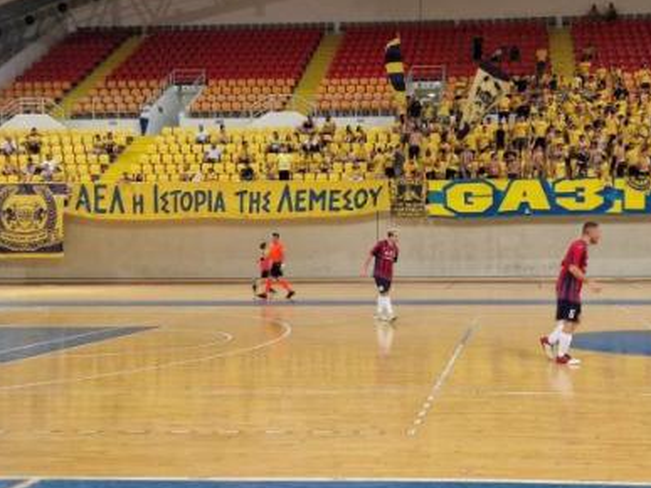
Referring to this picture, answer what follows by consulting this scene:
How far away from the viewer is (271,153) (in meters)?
35.1

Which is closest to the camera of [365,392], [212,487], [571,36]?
[212,487]

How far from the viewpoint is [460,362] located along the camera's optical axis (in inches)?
476

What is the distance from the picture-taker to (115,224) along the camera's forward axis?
35.0 meters

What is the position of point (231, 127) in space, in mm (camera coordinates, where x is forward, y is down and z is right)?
(38958, -4914, -3876)

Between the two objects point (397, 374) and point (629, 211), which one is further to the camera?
point (629, 211)

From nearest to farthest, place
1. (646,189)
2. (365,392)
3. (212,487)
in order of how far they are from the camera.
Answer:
1. (212,487)
2. (365,392)
3. (646,189)

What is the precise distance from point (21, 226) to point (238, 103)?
10519 mm

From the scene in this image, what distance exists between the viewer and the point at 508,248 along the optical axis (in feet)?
105

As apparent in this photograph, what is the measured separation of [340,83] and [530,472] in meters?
36.2

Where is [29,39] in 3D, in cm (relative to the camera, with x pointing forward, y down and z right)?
(4953, -1054, -1511)

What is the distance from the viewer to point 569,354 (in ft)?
40.4

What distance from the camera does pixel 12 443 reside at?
779cm

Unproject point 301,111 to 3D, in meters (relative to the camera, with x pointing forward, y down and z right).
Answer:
(39.29, -5.67, -0.94)

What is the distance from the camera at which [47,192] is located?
115 feet

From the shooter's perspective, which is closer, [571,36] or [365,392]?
[365,392]

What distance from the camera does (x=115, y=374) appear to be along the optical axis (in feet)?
38.7

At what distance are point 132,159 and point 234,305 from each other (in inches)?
627

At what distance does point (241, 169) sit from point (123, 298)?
9.80 metres

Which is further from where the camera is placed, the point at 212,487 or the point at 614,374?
the point at 614,374

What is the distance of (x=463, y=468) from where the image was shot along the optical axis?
6.38 m

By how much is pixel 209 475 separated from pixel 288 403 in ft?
9.73

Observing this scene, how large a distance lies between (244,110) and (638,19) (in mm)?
20698
